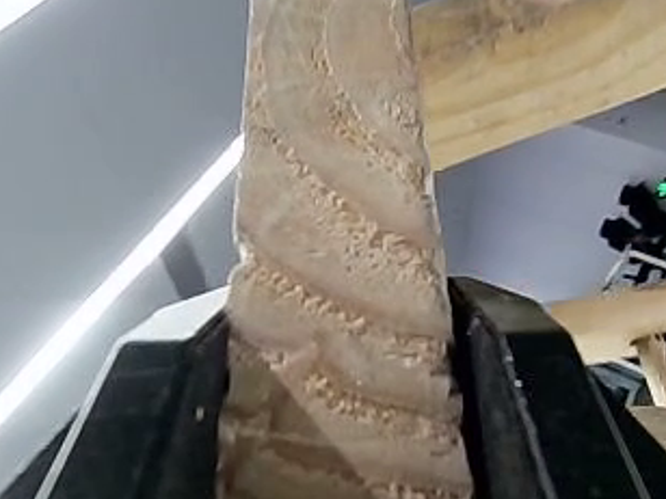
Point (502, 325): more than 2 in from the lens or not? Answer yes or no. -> Yes.
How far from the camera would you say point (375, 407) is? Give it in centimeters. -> 8.2 cm.
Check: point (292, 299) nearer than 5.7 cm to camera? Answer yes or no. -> No.
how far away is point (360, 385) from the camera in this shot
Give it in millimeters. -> 83 mm.
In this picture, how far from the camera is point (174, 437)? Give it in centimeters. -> 6.3 cm.
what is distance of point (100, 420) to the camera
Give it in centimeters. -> 6.4 cm.
